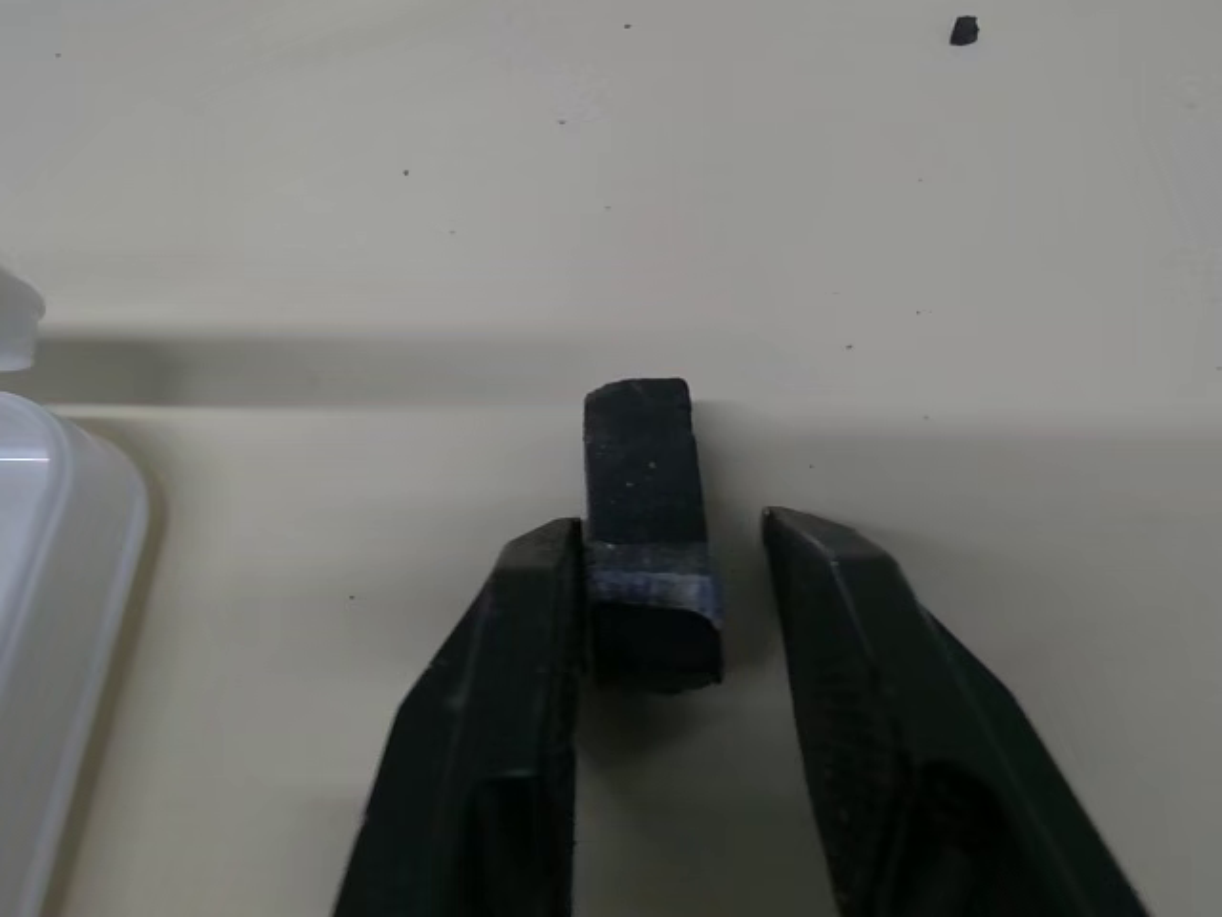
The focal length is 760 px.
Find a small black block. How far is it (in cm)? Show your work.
Pixel: (642, 459)
Edges: (633, 378), (661, 693)
Span in the image = √((661 - 633)² + (693 - 378)²) = 316 px
True span ≈ 4.0 cm
Depth = focal length × true span / span in the image = 760 × 4.0 / 316 = 9.6 cm
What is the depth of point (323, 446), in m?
0.121
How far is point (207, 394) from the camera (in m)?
0.123
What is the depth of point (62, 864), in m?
0.096
